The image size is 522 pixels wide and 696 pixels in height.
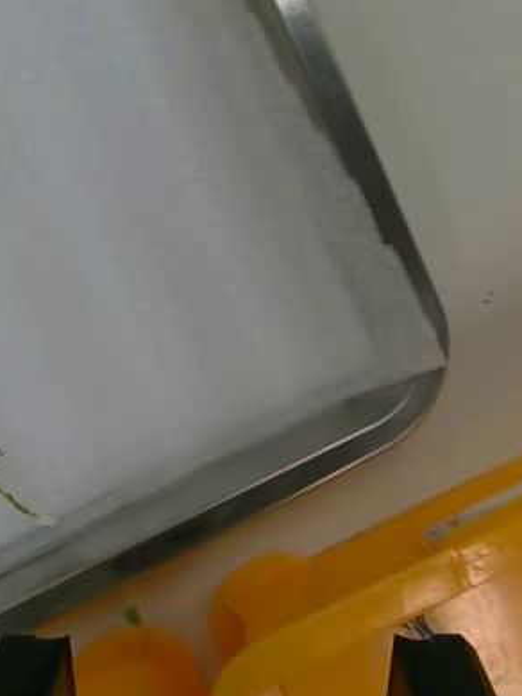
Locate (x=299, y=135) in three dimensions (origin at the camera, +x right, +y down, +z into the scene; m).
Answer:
(0.014, -0.081, 0.264)

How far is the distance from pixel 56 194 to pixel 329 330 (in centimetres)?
11.5

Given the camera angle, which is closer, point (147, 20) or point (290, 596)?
point (147, 20)

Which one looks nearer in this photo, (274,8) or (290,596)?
(274,8)

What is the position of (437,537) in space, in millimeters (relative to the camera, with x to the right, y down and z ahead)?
(59, 64, 243)

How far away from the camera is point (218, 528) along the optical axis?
0.254m

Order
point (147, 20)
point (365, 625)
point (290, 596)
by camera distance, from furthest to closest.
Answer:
point (290, 596) > point (147, 20) > point (365, 625)

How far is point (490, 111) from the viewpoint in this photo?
0.277 meters

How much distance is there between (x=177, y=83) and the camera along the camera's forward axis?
253 millimetres

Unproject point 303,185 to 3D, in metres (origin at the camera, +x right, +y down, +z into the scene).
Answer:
(0.016, -0.062, 0.267)

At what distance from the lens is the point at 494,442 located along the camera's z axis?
0.298 meters

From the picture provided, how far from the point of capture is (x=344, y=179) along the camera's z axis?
24.7 centimetres

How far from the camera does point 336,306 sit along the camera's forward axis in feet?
0.906

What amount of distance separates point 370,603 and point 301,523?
0.223 feet

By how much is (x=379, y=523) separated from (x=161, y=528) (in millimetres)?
93

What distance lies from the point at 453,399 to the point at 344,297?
6.3 cm

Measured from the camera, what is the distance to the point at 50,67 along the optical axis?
244mm

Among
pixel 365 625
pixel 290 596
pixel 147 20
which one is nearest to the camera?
pixel 365 625

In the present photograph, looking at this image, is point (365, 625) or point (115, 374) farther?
point (115, 374)

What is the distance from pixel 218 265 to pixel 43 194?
69 mm

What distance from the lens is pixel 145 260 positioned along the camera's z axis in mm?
260

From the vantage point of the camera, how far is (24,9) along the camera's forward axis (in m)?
0.240

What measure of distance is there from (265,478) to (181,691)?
0.080 meters
